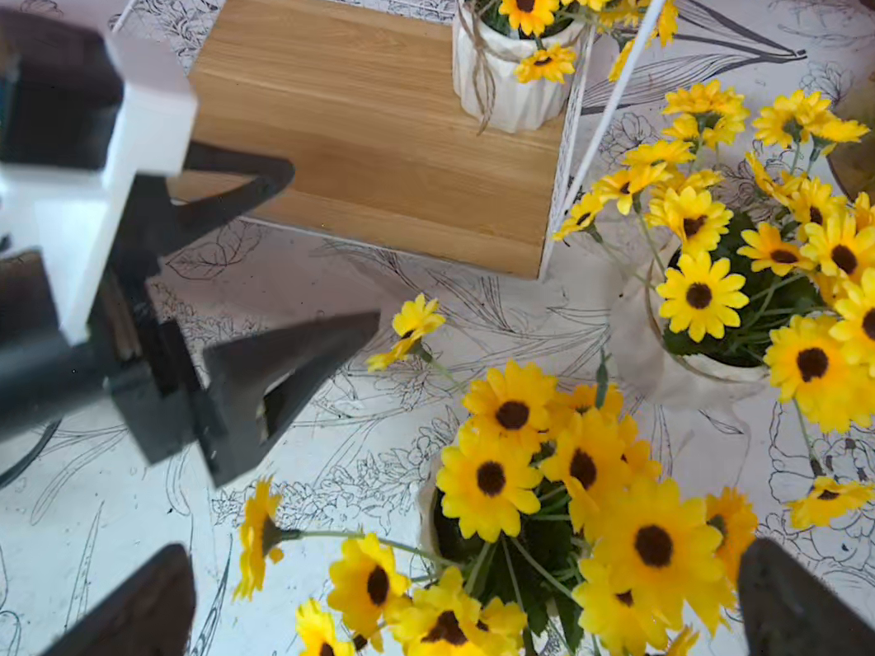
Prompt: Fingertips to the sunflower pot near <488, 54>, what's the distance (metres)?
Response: Distance is 0.317 m.

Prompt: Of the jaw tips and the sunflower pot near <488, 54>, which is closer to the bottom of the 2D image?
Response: The jaw tips are closer to the bottom edge than the sunflower pot near <488, 54>.

